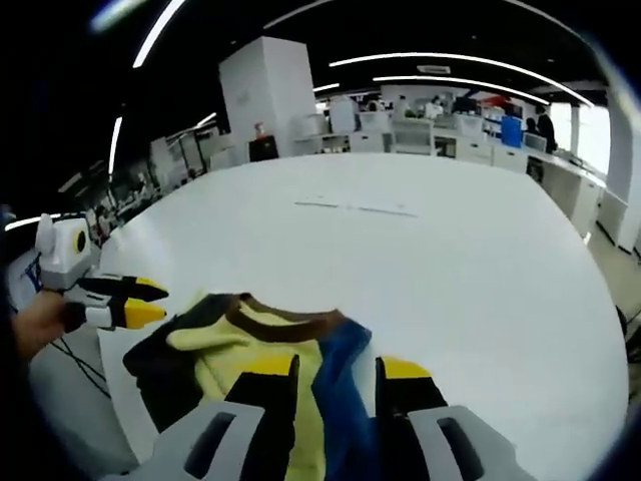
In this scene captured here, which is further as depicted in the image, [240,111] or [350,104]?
[240,111]

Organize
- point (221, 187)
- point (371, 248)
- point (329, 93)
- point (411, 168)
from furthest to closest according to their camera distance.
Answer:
1. point (329, 93)
2. point (221, 187)
3. point (411, 168)
4. point (371, 248)

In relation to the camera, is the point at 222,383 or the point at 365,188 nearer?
the point at 222,383

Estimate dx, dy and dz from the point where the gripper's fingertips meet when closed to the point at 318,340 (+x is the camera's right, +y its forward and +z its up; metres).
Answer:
(-0.023, 0.064, -0.023)

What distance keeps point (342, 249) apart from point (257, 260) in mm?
141

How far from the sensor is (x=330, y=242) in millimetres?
349

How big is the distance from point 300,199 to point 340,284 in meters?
0.33

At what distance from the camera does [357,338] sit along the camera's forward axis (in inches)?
7.15

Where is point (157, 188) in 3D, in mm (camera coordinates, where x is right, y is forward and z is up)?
(-4393, 3816, 1743)

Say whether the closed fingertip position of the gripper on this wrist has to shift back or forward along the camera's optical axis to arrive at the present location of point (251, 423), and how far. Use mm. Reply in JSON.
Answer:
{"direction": "back", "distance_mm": 78}

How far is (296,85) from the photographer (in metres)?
2.37

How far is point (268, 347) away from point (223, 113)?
3732 millimetres

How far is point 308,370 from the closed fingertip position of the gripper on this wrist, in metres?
0.07

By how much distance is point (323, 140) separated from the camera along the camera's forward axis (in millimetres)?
2789

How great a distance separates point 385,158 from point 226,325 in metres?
0.82

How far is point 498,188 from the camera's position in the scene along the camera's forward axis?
448 mm

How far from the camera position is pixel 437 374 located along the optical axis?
15.3cm

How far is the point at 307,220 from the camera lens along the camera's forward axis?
424 mm

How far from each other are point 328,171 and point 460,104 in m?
5.72

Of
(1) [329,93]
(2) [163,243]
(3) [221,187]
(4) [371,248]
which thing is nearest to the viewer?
(4) [371,248]

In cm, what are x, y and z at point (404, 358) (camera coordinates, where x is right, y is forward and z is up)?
(6.8, 17.5, -9.4)

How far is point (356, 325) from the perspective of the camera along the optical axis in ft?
0.68

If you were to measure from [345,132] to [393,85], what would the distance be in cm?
466.8

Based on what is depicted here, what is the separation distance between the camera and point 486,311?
7.49 inches

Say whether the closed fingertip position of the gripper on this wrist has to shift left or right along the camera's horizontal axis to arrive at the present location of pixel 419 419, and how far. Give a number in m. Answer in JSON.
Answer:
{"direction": "right", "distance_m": 0.017}

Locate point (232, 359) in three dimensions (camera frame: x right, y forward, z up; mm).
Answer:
(-92, 167, -95)
